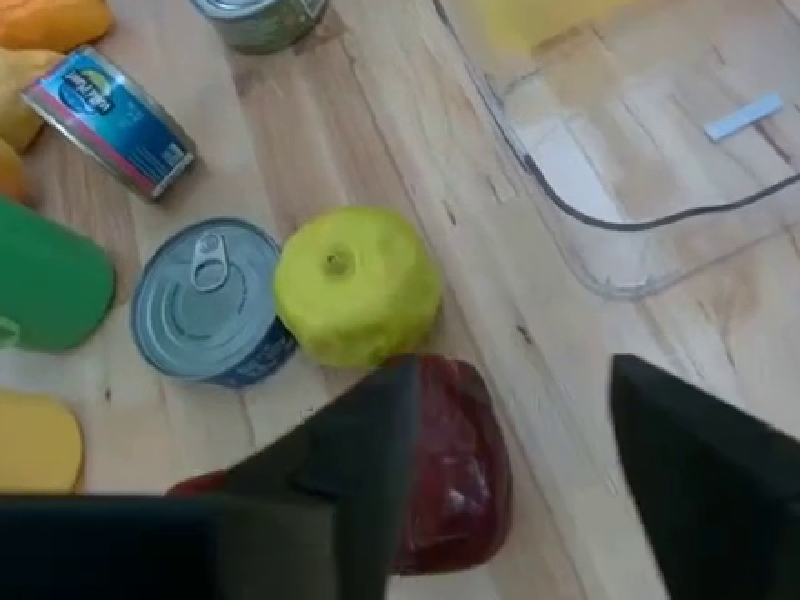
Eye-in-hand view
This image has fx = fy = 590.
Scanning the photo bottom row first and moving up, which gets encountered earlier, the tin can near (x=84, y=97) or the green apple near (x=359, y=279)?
the green apple

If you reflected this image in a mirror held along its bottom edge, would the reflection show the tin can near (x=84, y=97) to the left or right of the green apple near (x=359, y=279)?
left

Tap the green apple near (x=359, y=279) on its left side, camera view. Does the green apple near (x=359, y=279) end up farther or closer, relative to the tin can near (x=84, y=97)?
farther

